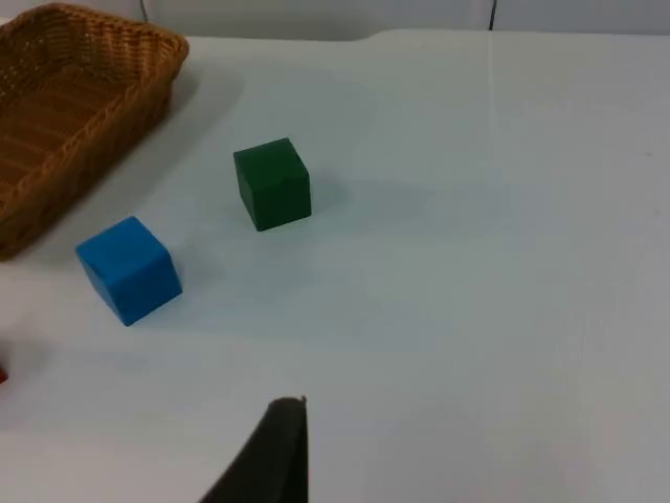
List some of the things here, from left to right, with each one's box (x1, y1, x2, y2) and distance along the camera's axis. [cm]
- brown wicker basket: [0, 4, 188, 260]; 65.1 cm
- blue cube: [76, 217, 182, 326]; 44.5 cm
- green cube: [233, 138, 311, 231]; 49.6 cm

